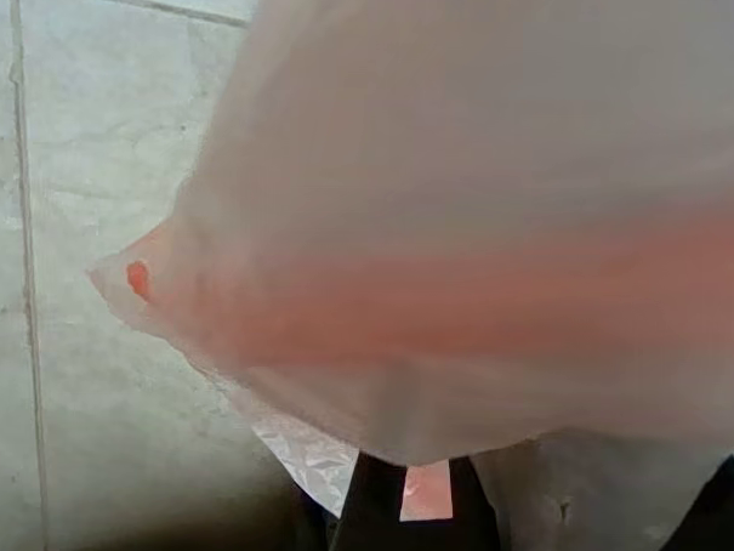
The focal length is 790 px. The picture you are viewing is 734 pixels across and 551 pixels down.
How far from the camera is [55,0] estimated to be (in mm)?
327

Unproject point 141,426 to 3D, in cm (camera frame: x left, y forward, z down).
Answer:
(14.1, 50.9, 9.6)

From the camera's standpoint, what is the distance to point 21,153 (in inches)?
14.63

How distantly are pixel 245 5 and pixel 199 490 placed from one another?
356mm

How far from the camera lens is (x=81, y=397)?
486 mm

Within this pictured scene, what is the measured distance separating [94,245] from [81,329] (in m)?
0.06

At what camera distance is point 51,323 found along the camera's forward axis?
44.3 centimetres

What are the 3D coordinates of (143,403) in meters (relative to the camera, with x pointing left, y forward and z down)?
(0.135, 0.495, 0.079)

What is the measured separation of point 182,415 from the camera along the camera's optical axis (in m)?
0.51

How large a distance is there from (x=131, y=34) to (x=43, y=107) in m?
0.05

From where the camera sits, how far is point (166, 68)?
34.9cm

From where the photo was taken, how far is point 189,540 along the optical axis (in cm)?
60.5

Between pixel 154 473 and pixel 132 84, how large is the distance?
0.961ft

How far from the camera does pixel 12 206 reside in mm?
390

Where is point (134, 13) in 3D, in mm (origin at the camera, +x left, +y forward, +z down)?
(93, 332, -105)

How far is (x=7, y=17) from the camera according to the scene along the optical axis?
0.33m
